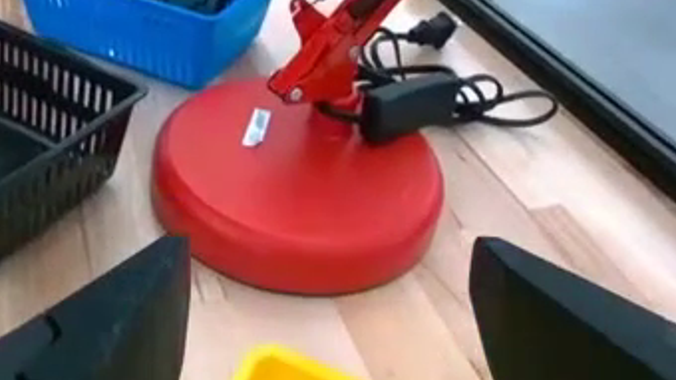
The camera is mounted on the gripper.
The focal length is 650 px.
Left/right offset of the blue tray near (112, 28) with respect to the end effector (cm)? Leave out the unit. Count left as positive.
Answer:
10.9
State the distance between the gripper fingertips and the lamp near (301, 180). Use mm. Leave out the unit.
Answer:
196
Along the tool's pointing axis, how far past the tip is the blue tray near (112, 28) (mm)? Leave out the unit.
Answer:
300
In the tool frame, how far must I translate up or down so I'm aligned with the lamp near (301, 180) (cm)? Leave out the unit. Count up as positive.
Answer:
-6.3
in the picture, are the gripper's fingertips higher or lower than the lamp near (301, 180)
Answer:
lower
